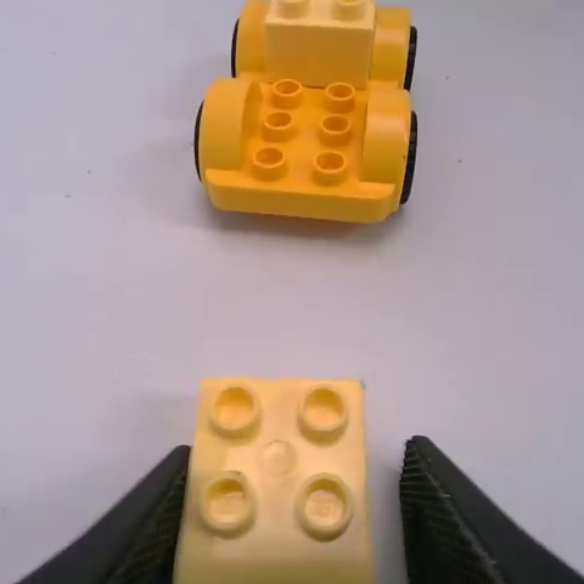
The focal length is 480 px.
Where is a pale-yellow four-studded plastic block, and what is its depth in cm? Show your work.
Position in the image: (278, 523)
Endpoints: (187, 480), (368, 480)
Span in the image = 368 − 187 = 181 px
Real span ≈ 3.2 cm
Distance from the camera = focal length × real span / span in the image = 480 × 3.2 / 181 = 8.5 cm
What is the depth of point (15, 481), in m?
0.104
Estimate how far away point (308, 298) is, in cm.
13.0
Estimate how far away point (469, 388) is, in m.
0.115
